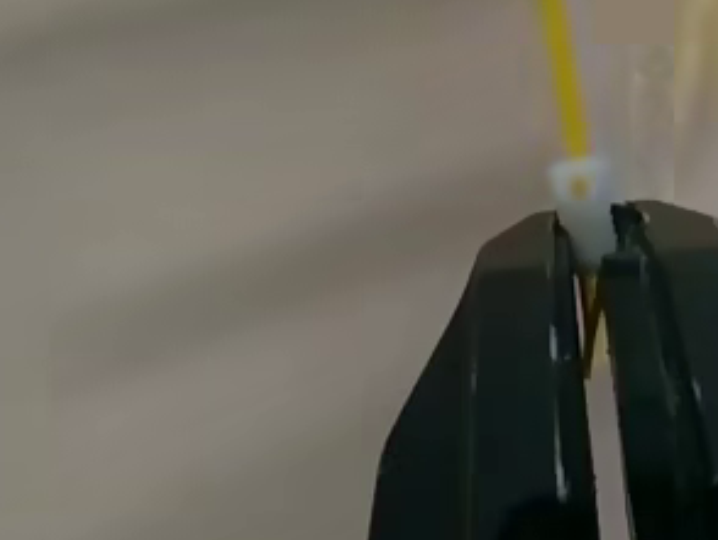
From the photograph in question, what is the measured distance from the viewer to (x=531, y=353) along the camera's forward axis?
74 millimetres

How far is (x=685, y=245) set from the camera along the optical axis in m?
0.080

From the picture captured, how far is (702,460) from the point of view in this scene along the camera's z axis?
6.4 centimetres

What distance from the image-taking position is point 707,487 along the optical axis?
63mm

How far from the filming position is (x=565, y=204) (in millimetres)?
94

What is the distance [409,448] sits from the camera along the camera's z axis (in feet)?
0.233

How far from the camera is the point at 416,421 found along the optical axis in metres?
0.073

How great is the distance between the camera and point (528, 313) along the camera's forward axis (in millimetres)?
77
